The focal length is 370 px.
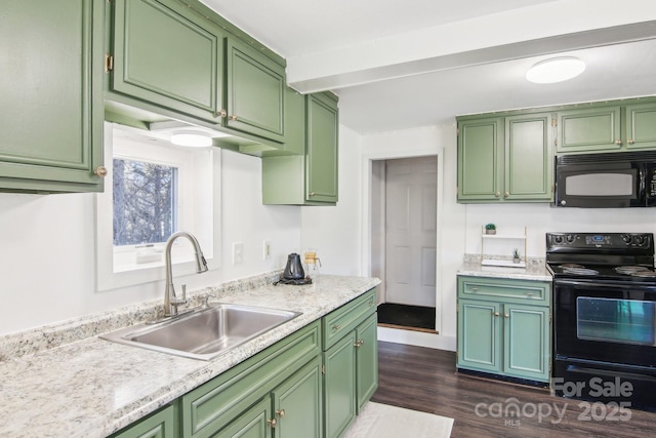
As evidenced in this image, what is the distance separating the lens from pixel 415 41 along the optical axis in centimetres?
182

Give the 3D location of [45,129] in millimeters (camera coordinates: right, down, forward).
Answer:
(-774, -244, 1009)

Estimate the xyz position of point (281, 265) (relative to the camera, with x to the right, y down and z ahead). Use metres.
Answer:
(-0.33, 0.33, 2.61)

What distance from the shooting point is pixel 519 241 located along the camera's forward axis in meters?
3.33

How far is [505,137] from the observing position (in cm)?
309

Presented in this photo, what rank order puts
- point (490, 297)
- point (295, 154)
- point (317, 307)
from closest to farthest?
1. point (317, 307)
2. point (295, 154)
3. point (490, 297)

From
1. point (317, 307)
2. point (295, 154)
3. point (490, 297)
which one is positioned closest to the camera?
point (317, 307)

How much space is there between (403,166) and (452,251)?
5.23ft

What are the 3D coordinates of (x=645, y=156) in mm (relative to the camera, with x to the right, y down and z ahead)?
(2383, -470, 2766)

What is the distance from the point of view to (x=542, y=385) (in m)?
2.78

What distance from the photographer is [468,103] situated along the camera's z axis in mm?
2879

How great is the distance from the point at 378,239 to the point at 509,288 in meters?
2.17

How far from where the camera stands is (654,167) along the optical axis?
2750 mm

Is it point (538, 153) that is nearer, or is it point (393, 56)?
point (393, 56)

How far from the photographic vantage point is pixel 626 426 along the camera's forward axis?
92.0 inches

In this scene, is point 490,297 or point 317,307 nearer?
point 317,307

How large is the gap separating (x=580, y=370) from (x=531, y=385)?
1.18ft

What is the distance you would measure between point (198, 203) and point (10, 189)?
104cm

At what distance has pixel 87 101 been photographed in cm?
111

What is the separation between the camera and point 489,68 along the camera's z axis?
2.20m

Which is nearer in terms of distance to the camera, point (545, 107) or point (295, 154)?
point (295, 154)

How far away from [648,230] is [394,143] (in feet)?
7.48

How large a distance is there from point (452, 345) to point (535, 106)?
7.50 feet
